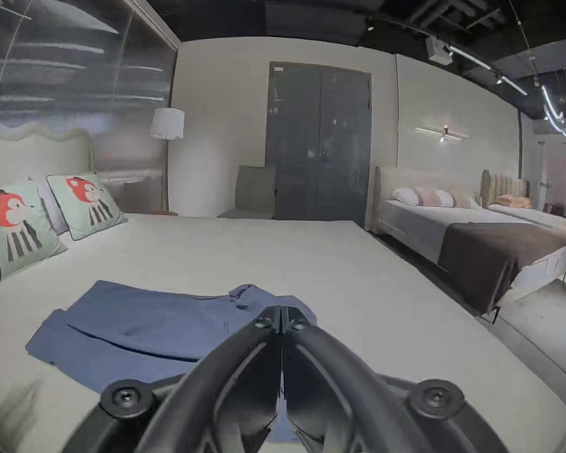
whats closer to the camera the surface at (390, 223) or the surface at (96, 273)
surface at (96, 273)
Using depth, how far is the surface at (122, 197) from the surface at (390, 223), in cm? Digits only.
302
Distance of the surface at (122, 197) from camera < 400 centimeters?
yes
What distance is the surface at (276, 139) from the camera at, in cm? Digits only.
272
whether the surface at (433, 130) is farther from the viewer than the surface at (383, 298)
yes
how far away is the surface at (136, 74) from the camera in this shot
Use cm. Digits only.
164
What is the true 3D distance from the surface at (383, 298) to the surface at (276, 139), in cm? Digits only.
258
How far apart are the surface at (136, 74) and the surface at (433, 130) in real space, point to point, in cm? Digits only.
407
